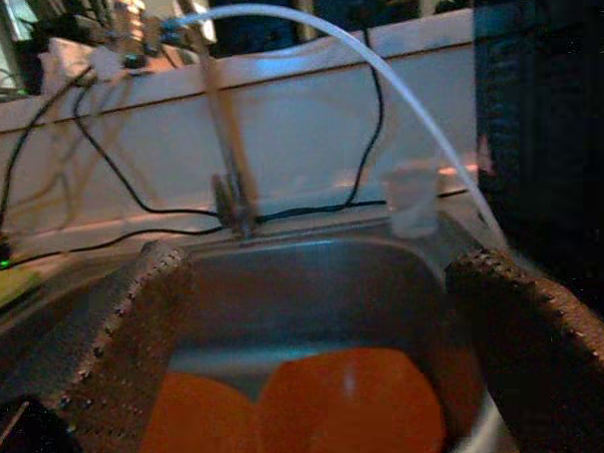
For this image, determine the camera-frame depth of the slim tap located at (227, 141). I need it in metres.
about 0.521m

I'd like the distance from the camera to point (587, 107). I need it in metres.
about 0.246m

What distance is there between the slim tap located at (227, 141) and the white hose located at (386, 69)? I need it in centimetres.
about 29.8cm

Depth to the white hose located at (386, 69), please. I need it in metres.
about 0.265m

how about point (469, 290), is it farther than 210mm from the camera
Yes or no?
no

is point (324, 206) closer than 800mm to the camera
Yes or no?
yes

